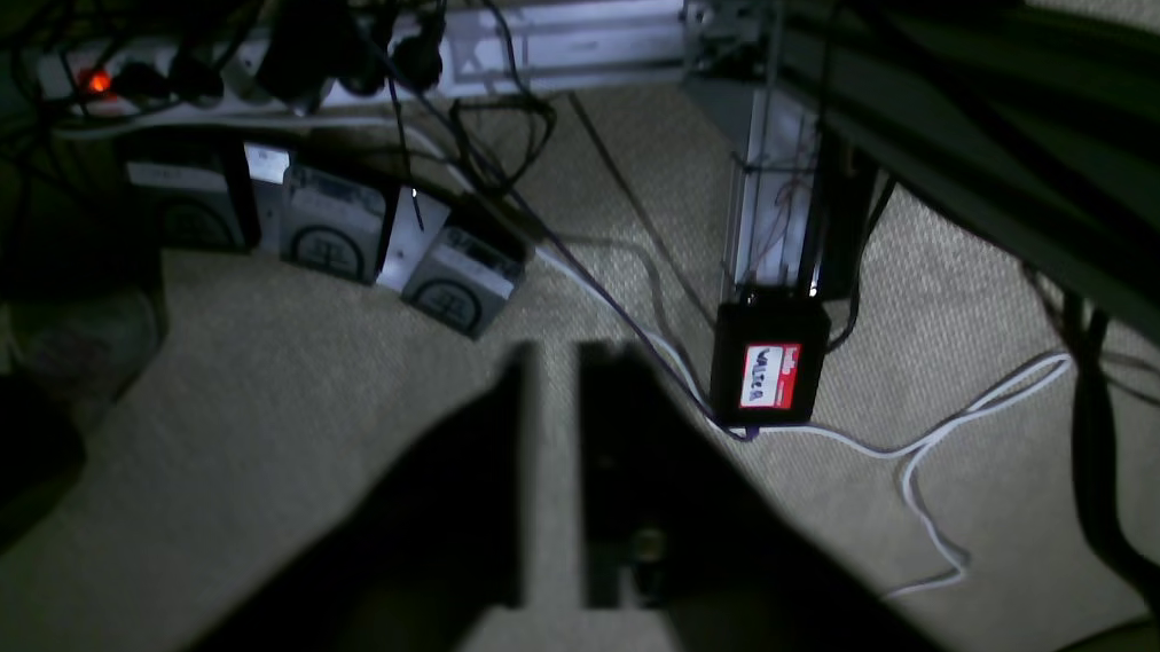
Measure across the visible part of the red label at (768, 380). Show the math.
True size ≈ 6.5 cm
Opposite edges: (765, 408), (774, 344)
Apparent size = sqrt((774 - 765)^2 + (408 - 344)^2) = 65 px
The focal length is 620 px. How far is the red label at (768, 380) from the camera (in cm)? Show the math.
Depth = focal length * true size / apparent size = 620 * 6.5 / 65 = 62.0 cm
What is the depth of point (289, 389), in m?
0.74
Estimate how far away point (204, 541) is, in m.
0.89
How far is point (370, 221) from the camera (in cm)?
57.9
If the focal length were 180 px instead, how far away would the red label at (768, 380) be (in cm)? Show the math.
Depth = focal length * true size / apparent size = 180 * 6.5 / 65 = 18.0 cm
